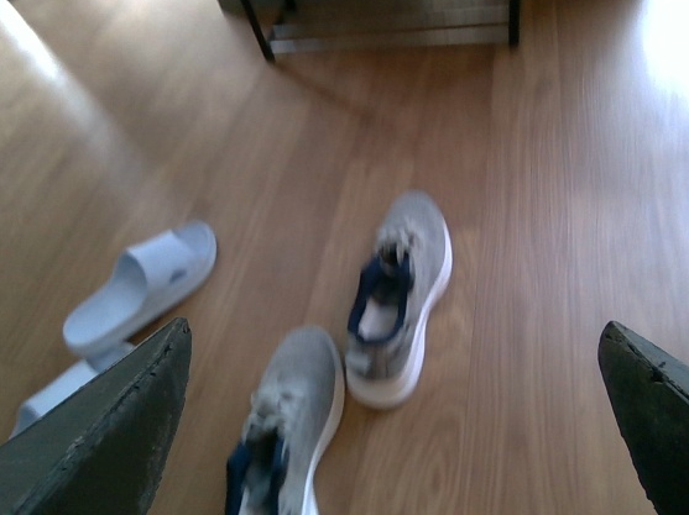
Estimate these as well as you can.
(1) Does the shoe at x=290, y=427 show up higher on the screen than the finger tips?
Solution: No
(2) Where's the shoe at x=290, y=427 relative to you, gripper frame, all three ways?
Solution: 0.072m to the left; 0.342m down; 0.239m forward
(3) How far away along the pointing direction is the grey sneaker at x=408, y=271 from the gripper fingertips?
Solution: About 0.368m
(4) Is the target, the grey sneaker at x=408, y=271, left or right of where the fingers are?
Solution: Right
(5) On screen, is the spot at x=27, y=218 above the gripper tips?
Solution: Yes
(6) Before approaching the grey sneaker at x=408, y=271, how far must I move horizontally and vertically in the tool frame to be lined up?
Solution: 0.049m to the right; 0.246m down
